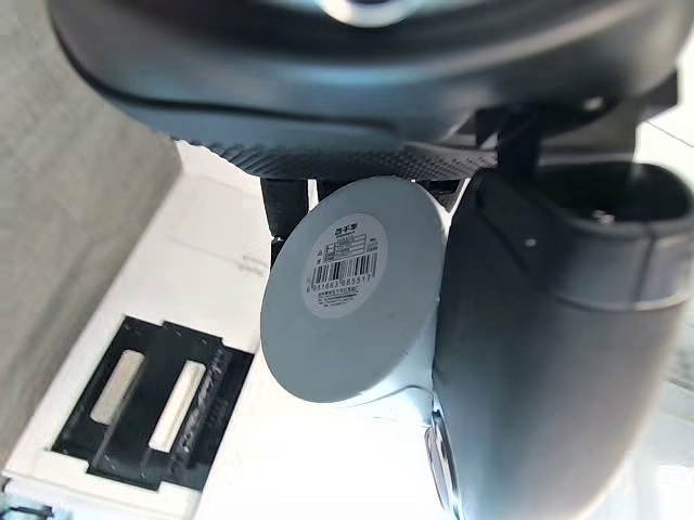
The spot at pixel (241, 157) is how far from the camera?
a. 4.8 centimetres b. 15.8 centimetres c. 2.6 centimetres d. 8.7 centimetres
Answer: d
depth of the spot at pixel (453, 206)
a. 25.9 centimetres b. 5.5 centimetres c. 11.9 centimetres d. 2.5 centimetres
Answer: c
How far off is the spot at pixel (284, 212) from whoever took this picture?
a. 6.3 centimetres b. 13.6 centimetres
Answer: b
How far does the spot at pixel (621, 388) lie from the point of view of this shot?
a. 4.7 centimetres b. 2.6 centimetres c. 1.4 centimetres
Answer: a
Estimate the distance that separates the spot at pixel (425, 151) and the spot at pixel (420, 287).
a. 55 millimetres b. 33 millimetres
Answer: b
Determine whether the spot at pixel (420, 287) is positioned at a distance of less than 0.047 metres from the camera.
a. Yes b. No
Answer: b
